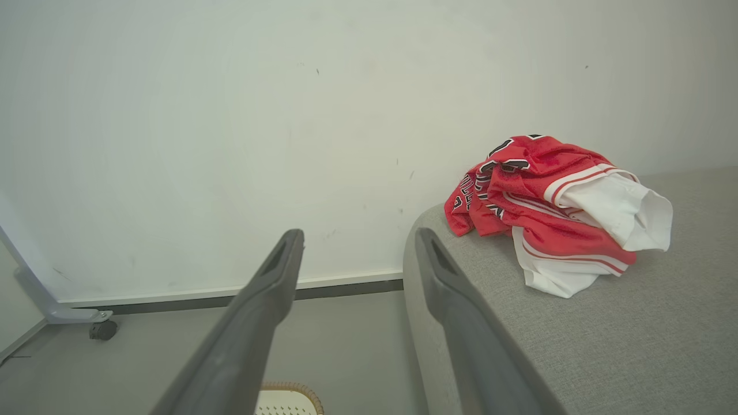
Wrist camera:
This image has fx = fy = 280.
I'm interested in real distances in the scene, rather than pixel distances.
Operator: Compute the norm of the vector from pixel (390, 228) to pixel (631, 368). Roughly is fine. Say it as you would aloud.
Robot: twenty-two inches
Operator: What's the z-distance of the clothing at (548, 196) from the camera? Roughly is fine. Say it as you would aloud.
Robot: twelve inches
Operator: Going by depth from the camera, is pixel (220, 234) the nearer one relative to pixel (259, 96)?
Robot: no
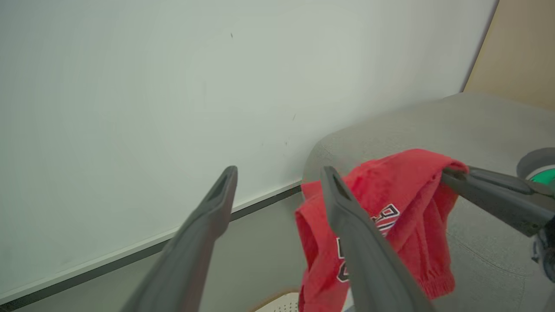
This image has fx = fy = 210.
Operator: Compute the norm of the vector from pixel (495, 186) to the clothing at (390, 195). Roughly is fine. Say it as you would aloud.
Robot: three inches
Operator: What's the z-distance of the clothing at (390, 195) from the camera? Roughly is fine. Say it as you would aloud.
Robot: seven inches
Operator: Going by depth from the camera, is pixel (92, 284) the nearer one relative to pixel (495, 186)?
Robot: no
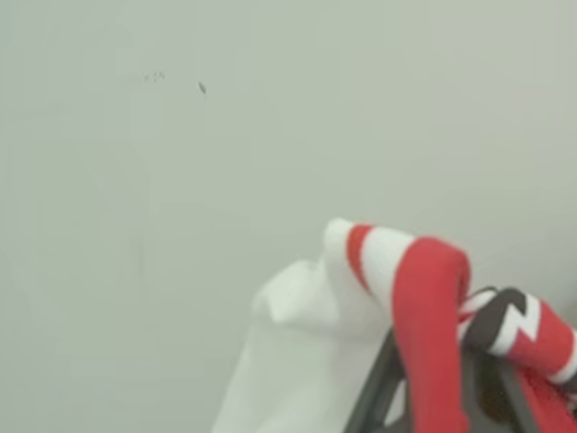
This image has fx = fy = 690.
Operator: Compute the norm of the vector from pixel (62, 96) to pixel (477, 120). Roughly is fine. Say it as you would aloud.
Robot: sixteen inches
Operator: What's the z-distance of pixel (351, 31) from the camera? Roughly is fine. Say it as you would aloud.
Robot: twenty-five inches
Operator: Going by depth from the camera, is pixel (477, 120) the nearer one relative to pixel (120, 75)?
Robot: no
